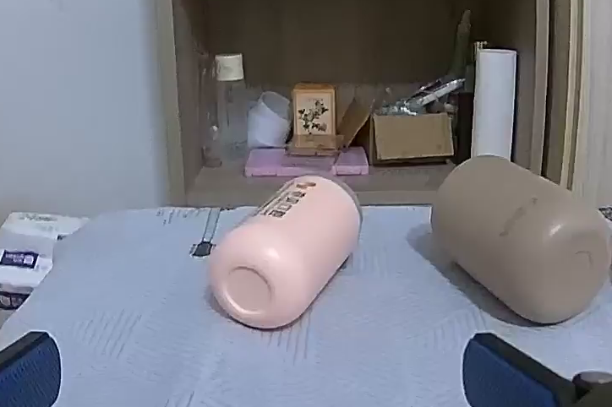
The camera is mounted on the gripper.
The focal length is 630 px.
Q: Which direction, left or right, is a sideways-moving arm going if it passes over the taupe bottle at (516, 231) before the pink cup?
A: left
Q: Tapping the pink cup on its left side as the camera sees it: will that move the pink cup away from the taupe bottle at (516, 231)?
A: no
